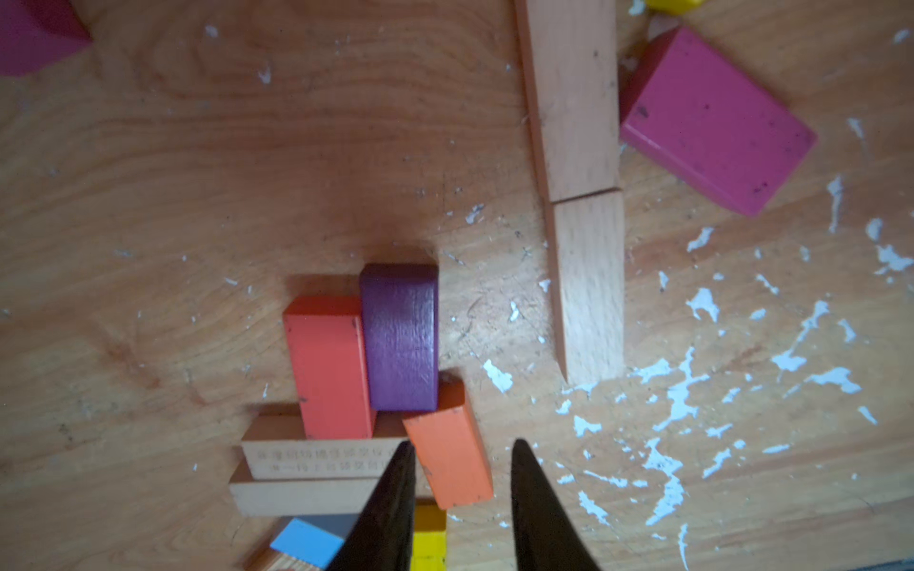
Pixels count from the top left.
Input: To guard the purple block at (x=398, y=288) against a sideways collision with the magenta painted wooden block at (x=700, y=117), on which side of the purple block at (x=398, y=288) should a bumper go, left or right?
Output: right
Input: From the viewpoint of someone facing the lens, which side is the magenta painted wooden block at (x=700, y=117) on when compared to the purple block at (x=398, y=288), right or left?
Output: left
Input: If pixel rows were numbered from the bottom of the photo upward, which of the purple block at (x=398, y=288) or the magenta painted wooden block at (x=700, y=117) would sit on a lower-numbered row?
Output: the purple block
